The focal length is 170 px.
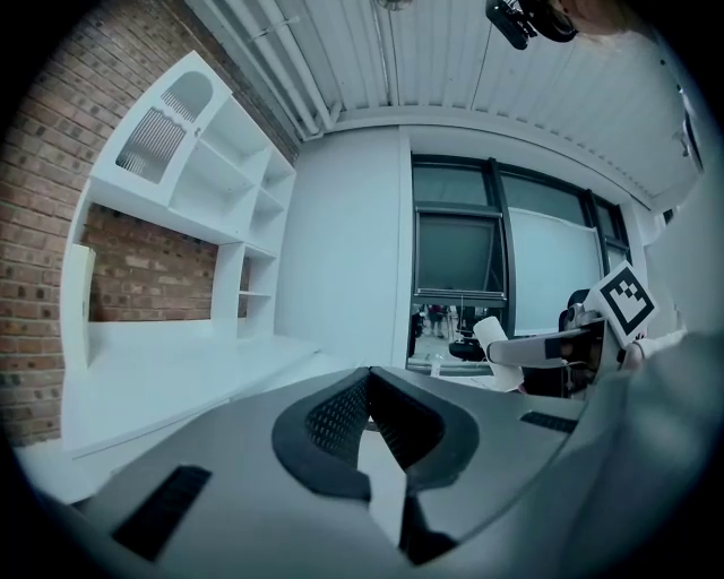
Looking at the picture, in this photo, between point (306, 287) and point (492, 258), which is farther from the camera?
point (492, 258)

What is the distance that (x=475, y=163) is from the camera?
1453 millimetres

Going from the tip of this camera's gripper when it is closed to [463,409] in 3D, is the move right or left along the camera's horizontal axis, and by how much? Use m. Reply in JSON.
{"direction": "right", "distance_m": 0.033}

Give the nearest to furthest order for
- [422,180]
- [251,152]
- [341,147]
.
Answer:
[251,152]
[341,147]
[422,180]

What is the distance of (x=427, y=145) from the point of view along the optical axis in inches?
55.42

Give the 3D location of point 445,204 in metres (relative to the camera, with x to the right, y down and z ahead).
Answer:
(0.748, -0.776, 1.405)

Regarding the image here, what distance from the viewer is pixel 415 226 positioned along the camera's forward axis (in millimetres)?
1482

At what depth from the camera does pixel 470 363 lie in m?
1.480

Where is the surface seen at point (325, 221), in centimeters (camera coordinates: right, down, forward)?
(-30.8, -52.8, 128.2)

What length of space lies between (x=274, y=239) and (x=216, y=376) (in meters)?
0.863

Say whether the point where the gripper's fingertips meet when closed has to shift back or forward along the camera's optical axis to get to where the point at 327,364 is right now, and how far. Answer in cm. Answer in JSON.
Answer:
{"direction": "forward", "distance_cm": 72.1}

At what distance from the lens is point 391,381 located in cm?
8.7

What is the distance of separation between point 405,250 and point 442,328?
2.860 ft

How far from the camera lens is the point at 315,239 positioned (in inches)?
50.33

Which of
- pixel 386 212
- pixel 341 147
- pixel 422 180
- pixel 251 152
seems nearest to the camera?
pixel 251 152

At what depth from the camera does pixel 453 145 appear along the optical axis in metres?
1.340

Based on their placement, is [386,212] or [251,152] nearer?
[251,152]

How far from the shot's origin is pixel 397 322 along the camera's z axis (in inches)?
44.97

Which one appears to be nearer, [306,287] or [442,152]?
[306,287]

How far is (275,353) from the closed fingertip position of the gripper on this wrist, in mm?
727

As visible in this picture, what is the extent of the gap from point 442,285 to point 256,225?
1593mm

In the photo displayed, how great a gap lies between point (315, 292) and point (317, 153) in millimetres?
1378

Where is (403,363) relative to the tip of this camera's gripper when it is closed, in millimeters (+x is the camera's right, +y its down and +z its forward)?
(261, 471, 997)

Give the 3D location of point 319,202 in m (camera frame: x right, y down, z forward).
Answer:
(-0.371, -0.706, 1.312)

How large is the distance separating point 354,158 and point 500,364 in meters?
1.725

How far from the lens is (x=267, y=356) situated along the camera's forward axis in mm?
617

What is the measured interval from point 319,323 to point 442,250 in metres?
1.266
